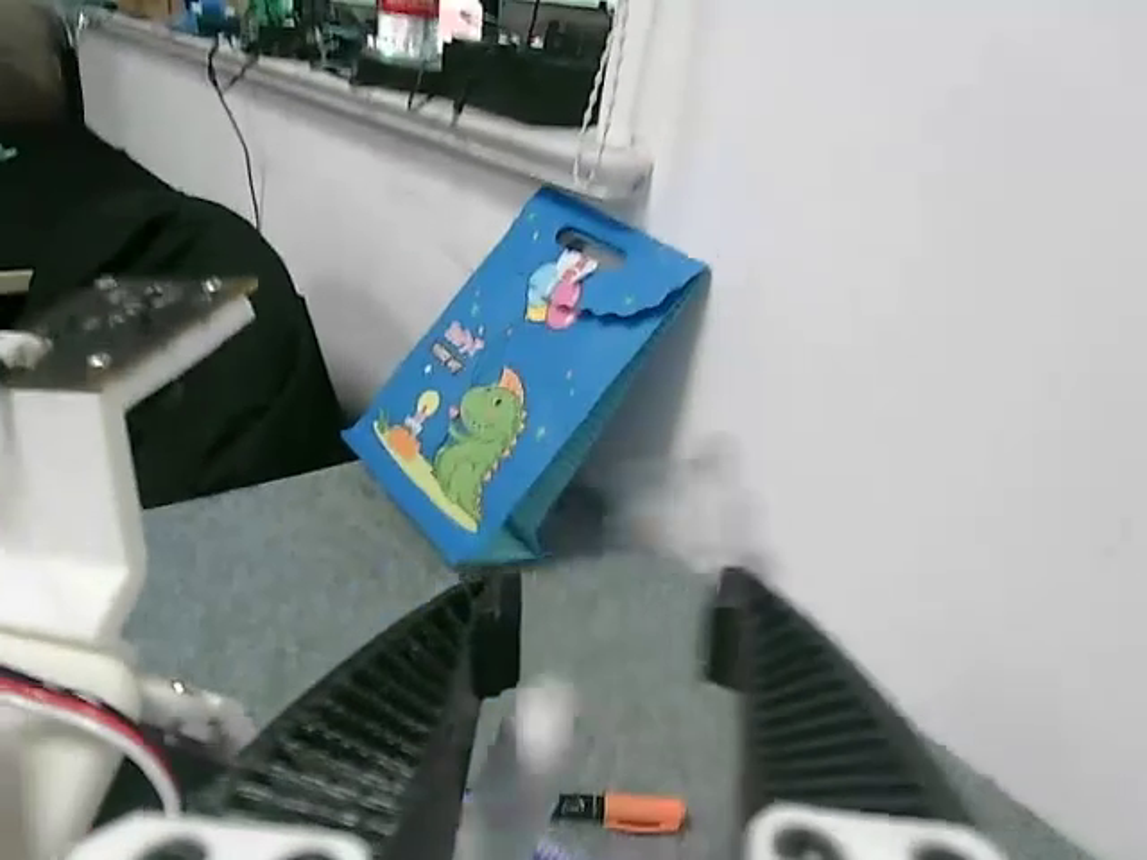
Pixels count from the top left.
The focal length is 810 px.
What length does the blue gift bag at <520, 386> have (centimeters)? Roughly is fine.
Answer: 28 cm
Which has more distance from the camera: the blue gift bag at <520, 386> or the marker at <610, 812>?
Answer: the blue gift bag
Using depth, how far is the blue gift bag at <520, 386> from the marker at <610, 812> (centimeters)? Roughly is fine.
Answer: 30 cm
